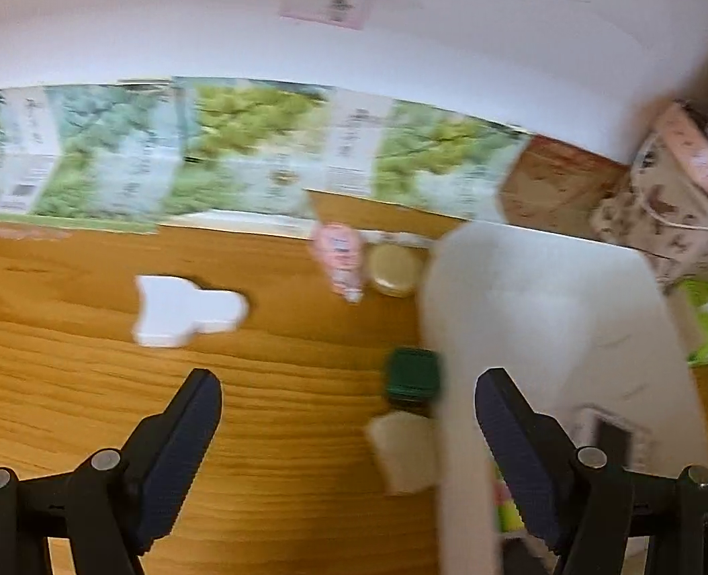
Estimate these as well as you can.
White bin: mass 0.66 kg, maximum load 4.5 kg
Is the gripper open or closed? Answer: It is open.
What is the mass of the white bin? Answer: 0.66 kg
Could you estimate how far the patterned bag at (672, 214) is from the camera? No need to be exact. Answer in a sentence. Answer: I'd estimate 35 cm.
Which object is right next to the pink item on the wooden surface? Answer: A small, round, tan-coloured object is next to the pink item.
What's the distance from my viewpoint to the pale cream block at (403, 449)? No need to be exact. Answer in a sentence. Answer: The pale cream block at (403, 449) sits about 26 cm away.
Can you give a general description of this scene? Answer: A black two-fingered gripper is held over a wooden surface with a few small objects on it, including a white piece, a pink item and a dark green block. A white bin with some things inside stands on the right. Along the back is a strip of printed packaging with green leafy pictures, and a patterned bag sits in the far right corner.
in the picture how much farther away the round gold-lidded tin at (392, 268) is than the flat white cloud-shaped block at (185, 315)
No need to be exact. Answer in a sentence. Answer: The round gold-lidded tin at (392, 268) is farther by 7 cm.
